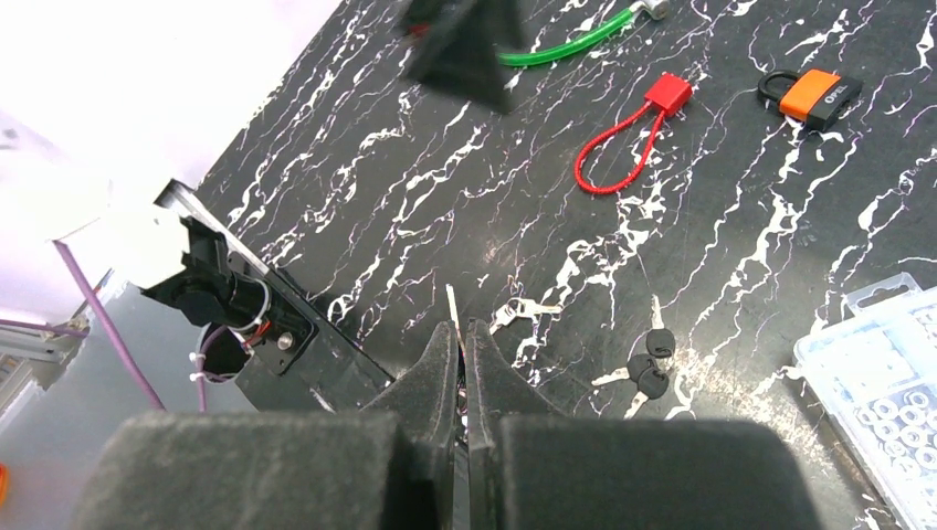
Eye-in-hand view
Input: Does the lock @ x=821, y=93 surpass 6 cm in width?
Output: No
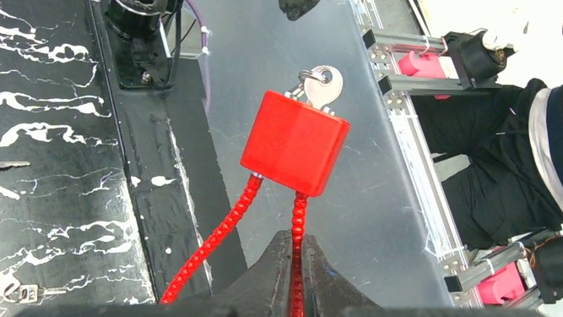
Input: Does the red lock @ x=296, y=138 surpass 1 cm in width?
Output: Yes
